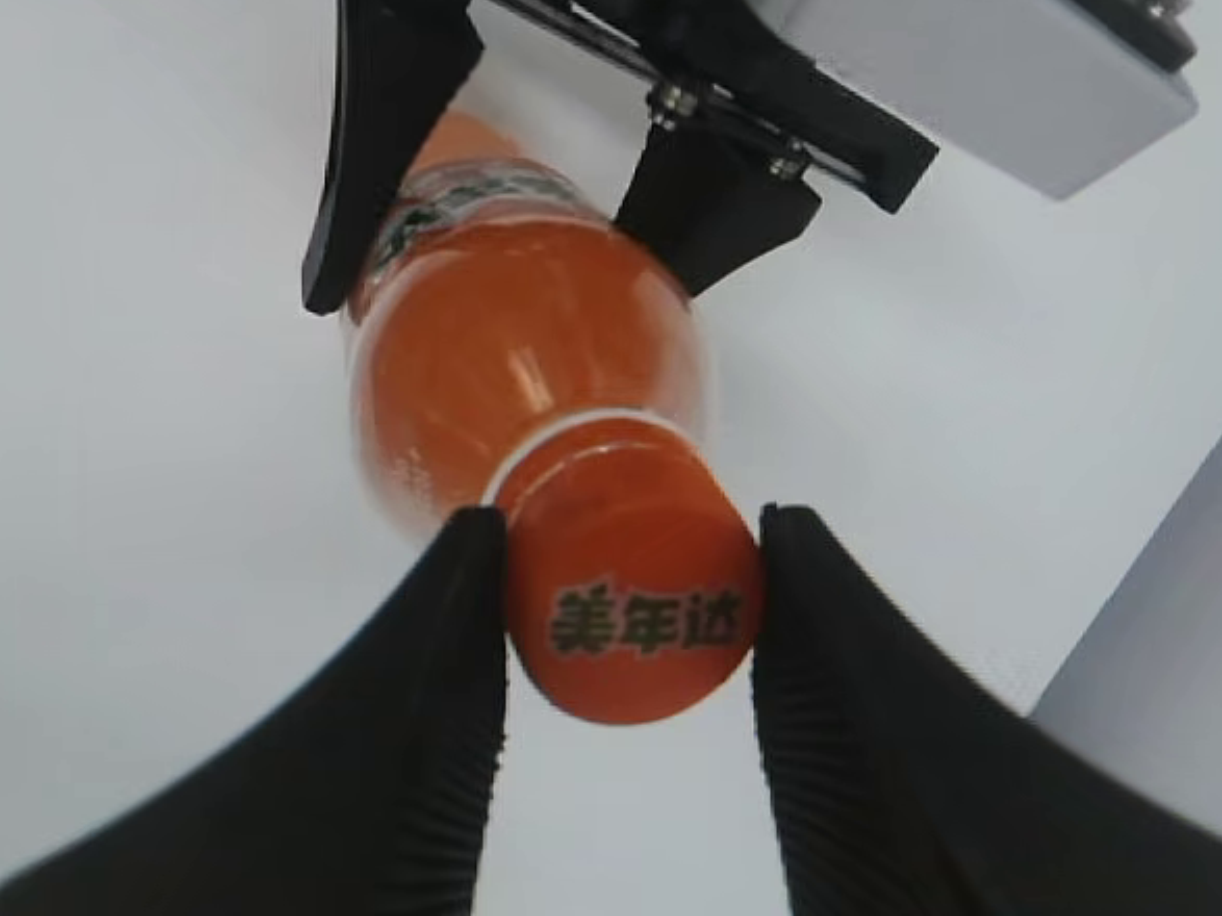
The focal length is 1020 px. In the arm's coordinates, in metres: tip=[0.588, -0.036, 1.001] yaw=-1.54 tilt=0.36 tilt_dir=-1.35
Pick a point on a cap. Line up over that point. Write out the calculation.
Cap: at (631, 613)
Going straight down, the gripper lands at: (636, 593)
Error right in the picture ≈ -0.005 m
Error up in the picture ≈ 0.004 m
Picture right, in the arm's axes = (cos(yaw), sin(yaw)) = (cos(-1.54), sin(-1.54)) = (0.031, -1.000)
Picture up, in the arm's axes = (-sin(yaw), cos(yaw)) = (1.000, 0.031)
Move = error right · picture right + error up · picture up = -0.005 · (0.031, -1.000) + 0.004 · (1.000, 0.031) = (0.004, 0.005) m
Target = tip + move = (0.588, -0.036) + (0.004, 0.005) = (0.592, -0.031) m
Length of the move = √(0.004² + 0.005²) = 0.006 m
Lined up already (within 0.02 m)? 0.006 < 0.02, so yes
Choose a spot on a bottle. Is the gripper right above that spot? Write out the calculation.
Bottle: at (508, 357)
Going straight down, the gripper lands at: (636, 593)
Error right in the picture ≈ -0.005 m
Error up in the picture ≈ 0.017 m
Picture right, in the arm's axes = (cos(yaw), sin(yaw)) = (cos(-1.54), sin(-1.54)) = (0.031, -1.000)
Picture up, in the arm's axes = (-sin(yaw), cos(yaw)) = (1.000, 0.031)
Move = error right · picture right + error up · picture up = -0.005 · (0.031, -1.000) + 0.017 · (1.000, 0.031) = (0.017, 0.006) m
Target = tip + move = (0.588, -0.036) + (0.017, 0.006) = (0.605, -0.030) m
Length of the move = √(0.017² + 0.006²) = 0.018 m
Lined up (within 0.02 m)? 0.018 < 0.02, so yes
